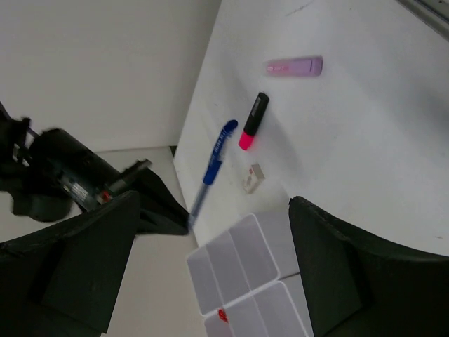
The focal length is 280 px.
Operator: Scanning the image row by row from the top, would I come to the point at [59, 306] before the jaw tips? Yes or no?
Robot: No.
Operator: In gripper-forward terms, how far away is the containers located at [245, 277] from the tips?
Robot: About 44 millimetres, forward only.
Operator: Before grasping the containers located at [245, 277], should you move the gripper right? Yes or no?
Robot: yes
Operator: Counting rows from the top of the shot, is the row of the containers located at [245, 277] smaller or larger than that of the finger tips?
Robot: The row number is larger for the containers located at [245, 277].
